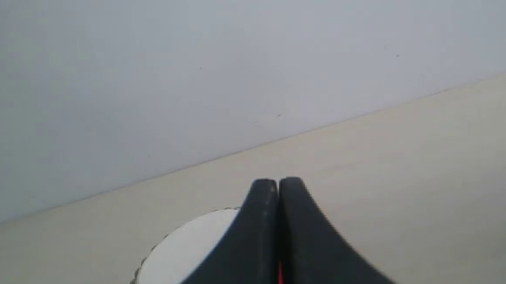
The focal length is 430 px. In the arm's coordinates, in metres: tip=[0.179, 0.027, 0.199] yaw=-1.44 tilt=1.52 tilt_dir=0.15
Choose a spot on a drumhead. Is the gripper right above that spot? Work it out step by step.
Drumhead: at (181, 258)
Going straight down, the gripper lands: below the picture
Offset right in the picture: about -0.117 m
Offset up in the picture: about 0.155 m
Picture right, in the arm's axes = (cos(yaw), sin(yaw)) = (cos(-1.44), sin(-1.44)) = (0.130, -0.991)
Picture up, in the arm's axes = (-sin(yaw), cos(yaw)) = (0.991, 0.130)
Move = offset right * picture right + offset up * picture up = -0.117 * (0.130, -0.991) + 0.155 * (0.991, 0.130) = (0.138, 0.136) m
New position = tip + move = (0.179, 0.027) + (0.138, 0.136) = (0.317, 0.163) m
Distance to move = sqrt(0.138^2 + 0.136^2) = 0.194 m
Lined up (within 0.02 m)? 0.194 >= 0.02, so no
